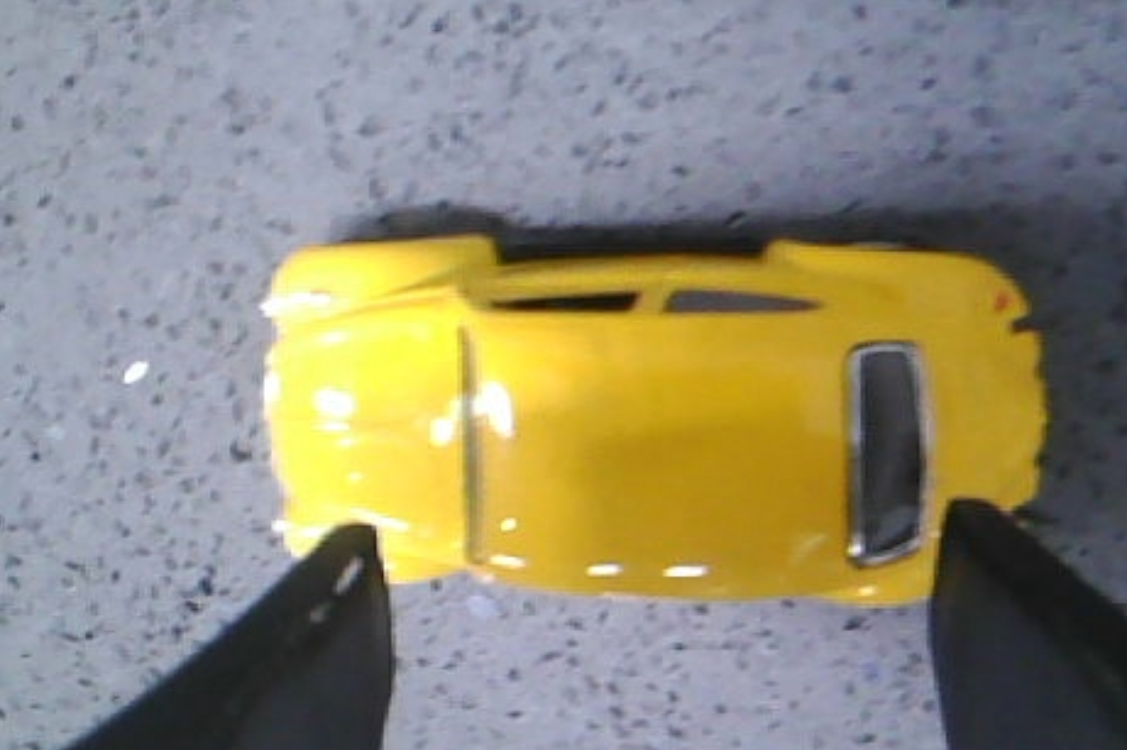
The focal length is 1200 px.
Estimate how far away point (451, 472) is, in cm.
14.7
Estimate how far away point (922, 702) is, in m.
0.173
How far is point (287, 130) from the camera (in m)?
0.181
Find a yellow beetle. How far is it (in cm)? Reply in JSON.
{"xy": [693, 426], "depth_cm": 13.6}
